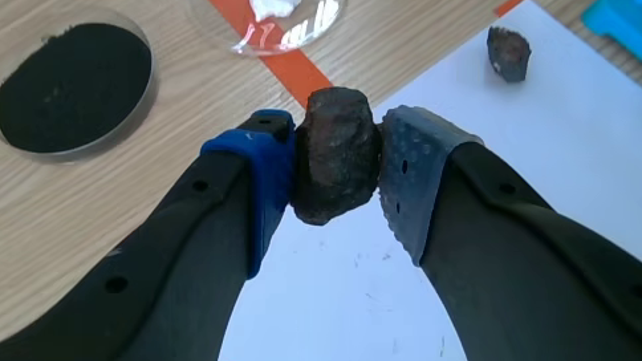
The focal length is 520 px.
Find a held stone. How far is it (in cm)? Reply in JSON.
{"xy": [336, 153], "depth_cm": 12.4}
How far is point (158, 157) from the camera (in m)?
0.249
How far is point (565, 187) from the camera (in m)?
0.230
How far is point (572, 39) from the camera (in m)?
0.267
